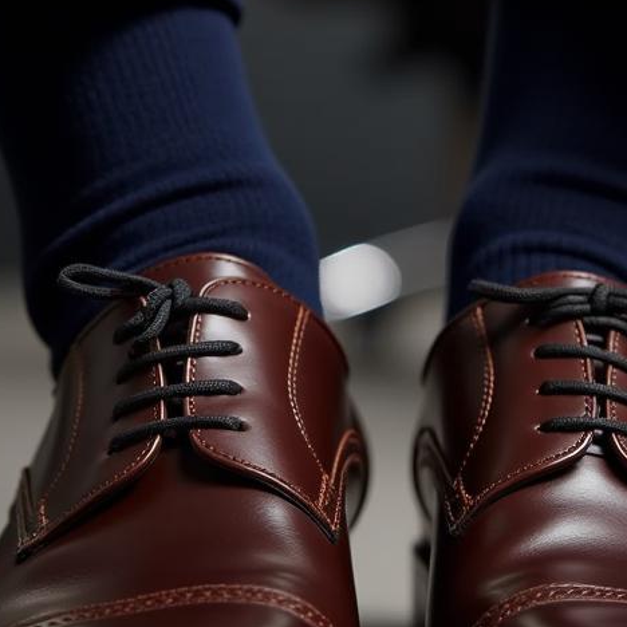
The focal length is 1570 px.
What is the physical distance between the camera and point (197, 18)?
56cm

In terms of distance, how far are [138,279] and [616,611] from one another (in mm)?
183

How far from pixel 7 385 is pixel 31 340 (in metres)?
0.48

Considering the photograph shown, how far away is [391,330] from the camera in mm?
2155

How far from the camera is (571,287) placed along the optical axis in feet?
1.70

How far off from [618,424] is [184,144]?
0.18 meters

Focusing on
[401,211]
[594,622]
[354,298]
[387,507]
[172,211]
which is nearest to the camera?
[594,622]

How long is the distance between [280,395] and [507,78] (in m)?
0.17

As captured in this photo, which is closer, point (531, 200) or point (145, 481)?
point (145, 481)

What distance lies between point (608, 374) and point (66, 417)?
17 centimetres

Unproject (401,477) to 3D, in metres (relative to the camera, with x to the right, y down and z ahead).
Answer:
(0.06, 0.11, 1.10)

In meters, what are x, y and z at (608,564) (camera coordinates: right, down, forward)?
(0.09, 0.07, 0.45)

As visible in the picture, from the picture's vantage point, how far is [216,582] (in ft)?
1.45

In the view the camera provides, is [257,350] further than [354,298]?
No

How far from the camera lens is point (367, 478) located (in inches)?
22.6

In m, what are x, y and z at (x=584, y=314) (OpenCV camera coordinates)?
(0.09, 0.00, 0.51)

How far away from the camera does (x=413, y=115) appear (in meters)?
3.31

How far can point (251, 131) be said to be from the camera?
573 mm

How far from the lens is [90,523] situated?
0.48m

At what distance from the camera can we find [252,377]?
19.5 inches

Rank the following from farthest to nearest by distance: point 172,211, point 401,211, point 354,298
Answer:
point 401,211, point 354,298, point 172,211

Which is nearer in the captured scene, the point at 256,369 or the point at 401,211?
the point at 256,369

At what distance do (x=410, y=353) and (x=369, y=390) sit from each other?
38 centimetres
